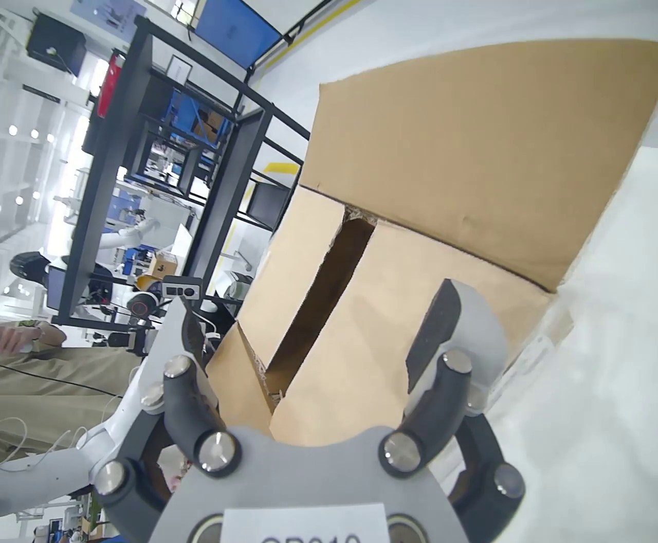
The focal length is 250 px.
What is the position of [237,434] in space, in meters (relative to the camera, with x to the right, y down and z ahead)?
(-0.020, 0.040, 0.061)

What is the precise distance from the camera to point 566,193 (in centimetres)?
10.9

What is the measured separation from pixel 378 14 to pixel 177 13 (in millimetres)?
2863

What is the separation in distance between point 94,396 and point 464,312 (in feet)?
3.456

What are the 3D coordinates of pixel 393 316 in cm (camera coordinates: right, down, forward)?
(5.2, 3.2, 18.1)

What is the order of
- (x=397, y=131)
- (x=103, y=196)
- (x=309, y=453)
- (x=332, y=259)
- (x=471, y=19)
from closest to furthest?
(x=309, y=453) < (x=397, y=131) < (x=332, y=259) < (x=103, y=196) < (x=471, y=19)

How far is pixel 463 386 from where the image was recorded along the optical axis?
0.226 feet

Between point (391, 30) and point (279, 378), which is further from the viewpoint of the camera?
point (391, 30)

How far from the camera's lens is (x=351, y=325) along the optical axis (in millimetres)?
206

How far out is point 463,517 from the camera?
5.7 centimetres

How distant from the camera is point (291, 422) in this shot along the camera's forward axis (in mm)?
235

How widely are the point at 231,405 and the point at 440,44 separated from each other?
1.834m

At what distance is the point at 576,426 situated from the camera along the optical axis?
19.8 cm

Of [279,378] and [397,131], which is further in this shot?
[279,378]

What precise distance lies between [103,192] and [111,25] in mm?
3314

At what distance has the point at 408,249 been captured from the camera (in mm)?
185

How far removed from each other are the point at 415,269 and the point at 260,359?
230 mm

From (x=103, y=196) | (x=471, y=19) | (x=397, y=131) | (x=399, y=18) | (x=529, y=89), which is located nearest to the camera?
(x=529, y=89)

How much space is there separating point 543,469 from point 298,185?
0.402 metres

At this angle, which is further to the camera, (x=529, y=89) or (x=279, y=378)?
(x=279, y=378)

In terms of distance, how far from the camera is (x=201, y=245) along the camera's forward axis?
0.928 meters

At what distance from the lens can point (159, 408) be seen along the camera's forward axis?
0.240 feet

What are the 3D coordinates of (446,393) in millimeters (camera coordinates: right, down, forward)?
(35, 33, 67)
